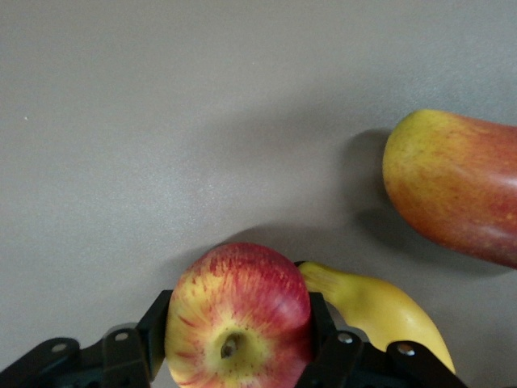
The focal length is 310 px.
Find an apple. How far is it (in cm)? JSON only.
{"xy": [237, 331], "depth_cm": 12.7}
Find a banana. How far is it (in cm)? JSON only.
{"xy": [372, 306], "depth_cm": 16.0}
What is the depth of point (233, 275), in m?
0.13
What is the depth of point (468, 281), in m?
0.18
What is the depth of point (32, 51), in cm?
17.7
